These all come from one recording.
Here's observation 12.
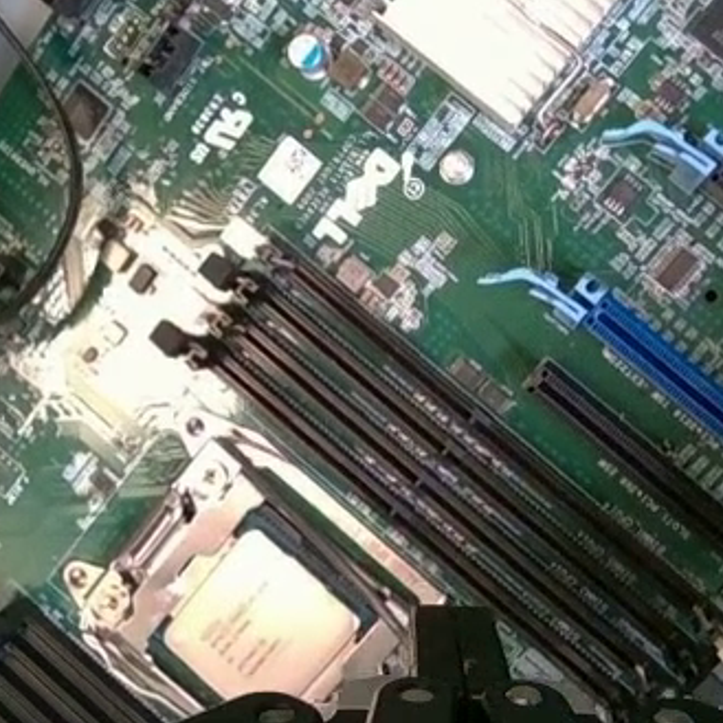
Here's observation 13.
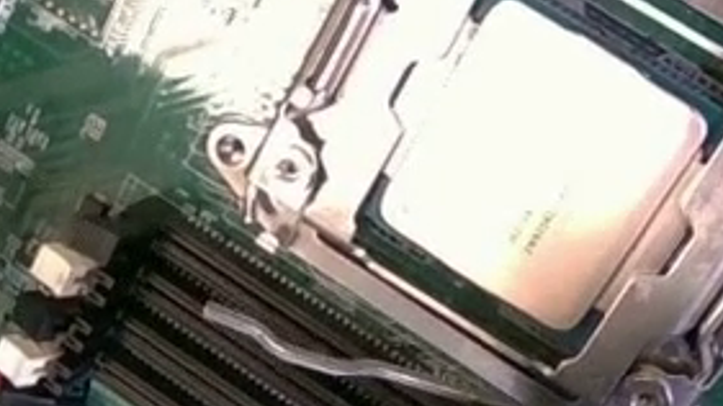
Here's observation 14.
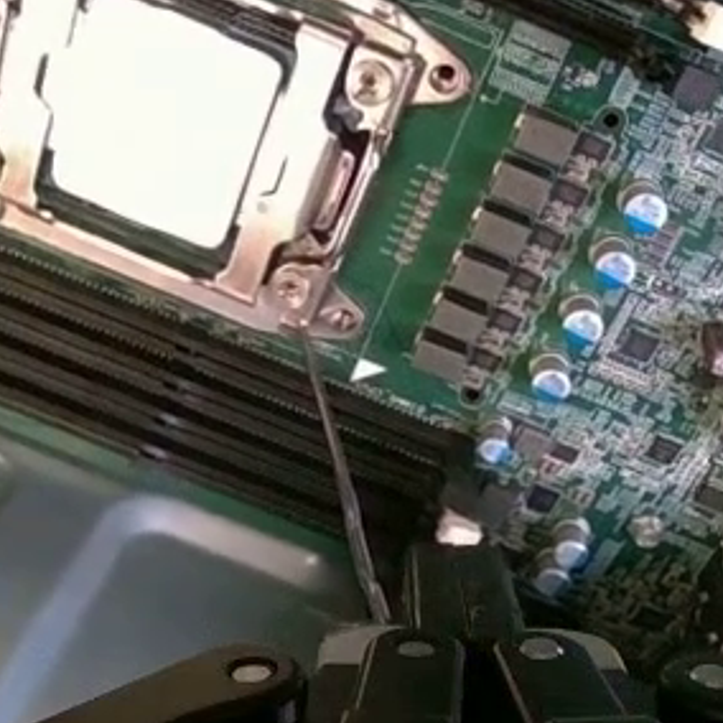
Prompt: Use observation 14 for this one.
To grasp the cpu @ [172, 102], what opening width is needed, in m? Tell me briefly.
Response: Close to 0.044 metres.

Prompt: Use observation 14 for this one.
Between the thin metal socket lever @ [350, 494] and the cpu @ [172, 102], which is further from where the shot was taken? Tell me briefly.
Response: That would be the thin metal socket lever.

